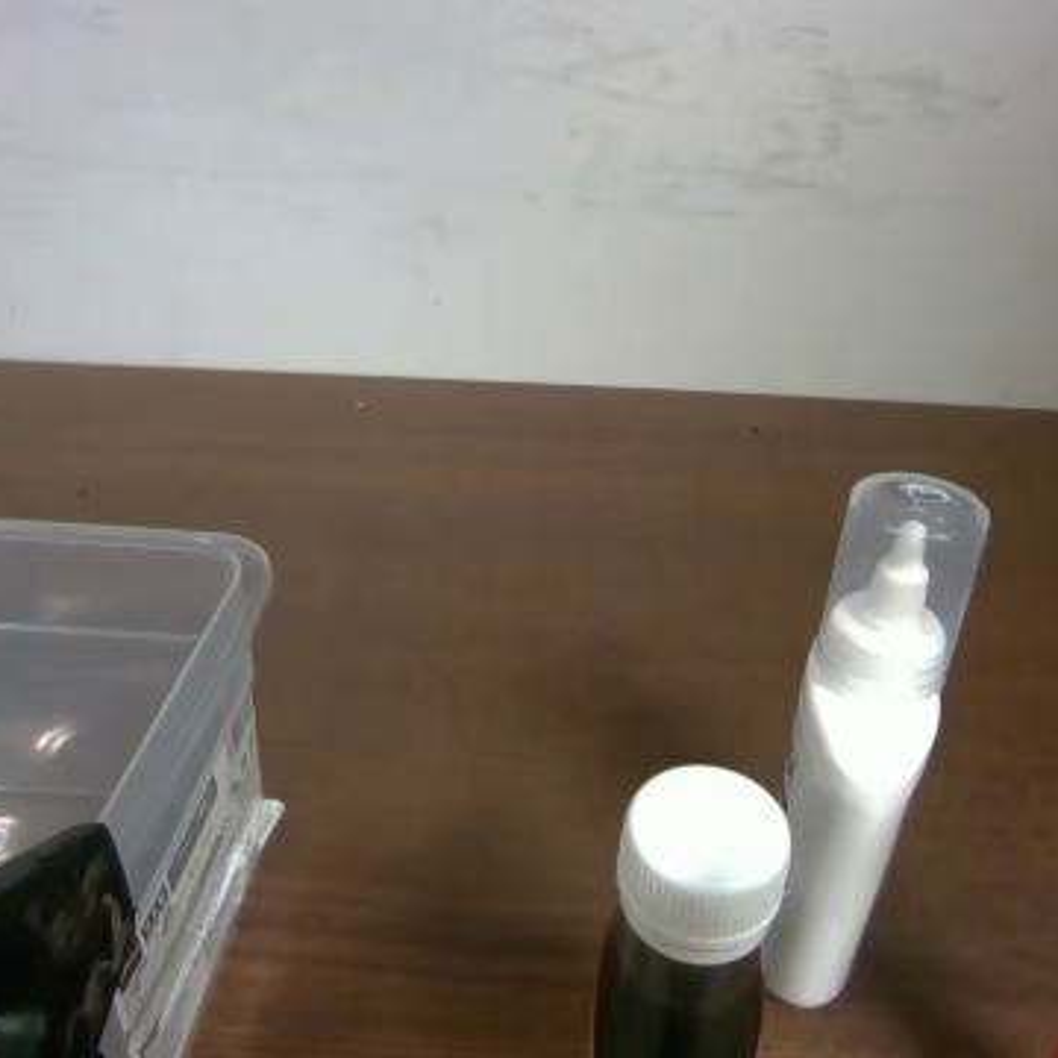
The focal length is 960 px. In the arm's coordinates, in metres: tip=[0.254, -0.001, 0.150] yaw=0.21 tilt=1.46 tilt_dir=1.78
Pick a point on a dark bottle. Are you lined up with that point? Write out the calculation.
Dark bottle: at (700, 912)
Going straight down, the gripper lands: below the picture
Gap right in the picture ≈ 0.022 m
Gap up in the picture ≈ 0.038 m
Picture right, in the arm's axes = (cos(yaw), sin(yaw)) = (cos(0.21), sin(0.21)) = (0.978, 0.208)
Picture up, in the arm's axes = (-sin(yaw), cos(yaw)) = (-0.208, 0.978)
Move = gap right · picture right + gap up · picture up = 0.022 · (0.978, 0.208) + 0.038 · (-0.208, 0.978) = (0.014, 0.042) m
Target = tip + move = (0.254, -0.001) + (0.014, 0.042) = (0.268, 0.041) m
Distance to move = √(0.014² + 0.042²) = 0.044 m
Lined up (within 0.02 m)? 0.044 ≥ 0.02, so no
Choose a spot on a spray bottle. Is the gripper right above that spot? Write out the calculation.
Spray bottle: at (874, 733)
Going straight down, the gripper lands: below the picture
Gap right in the picture ≈ 0.067 m
Gap up in the picture ≈ 0.094 m
Picture right, in the arm's axes = (cos(yaw), sin(yaw)) = (cos(0.21), sin(0.21)) = (0.978, 0.208)
Picture up, in the arm's axes = (-sin(yaw), cos(yaw)) = (-0.208, 0.978)
Move = gap right · picture right + gap up · picture up = 0.067 · (0.978, 0.208) + 0.094 · (-0.208, 0.978) = (0.046, 0.106) m
Target = tip + move = (0.254, -0.001) + (0.046, 0.106) = (0.300, 0.105) m
Distance to move = √(0.046² + 0.106²) = 0.116 m
Lined up (within 0.02 m)? 0.116 ≥ 0.02, so no
